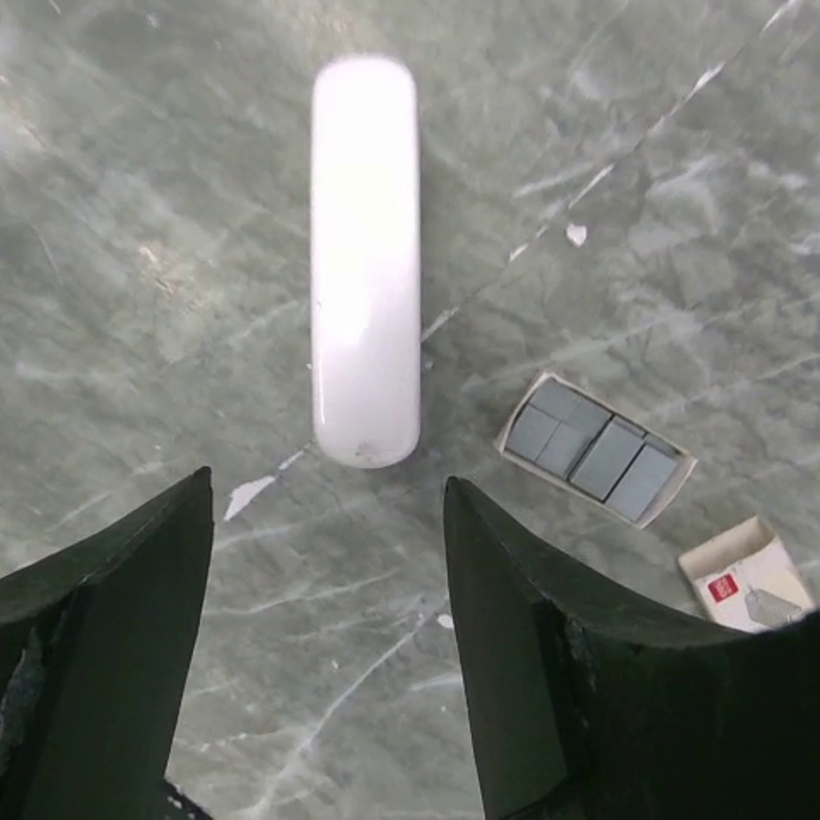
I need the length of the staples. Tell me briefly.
close to 58 mm
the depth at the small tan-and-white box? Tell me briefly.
The camera is 220 mm from the small tan-and-white box.
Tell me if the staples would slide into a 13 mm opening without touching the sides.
no
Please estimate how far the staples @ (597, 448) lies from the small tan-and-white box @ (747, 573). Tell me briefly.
It's about 66 mm.
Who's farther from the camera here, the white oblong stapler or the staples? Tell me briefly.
That would be the staples.
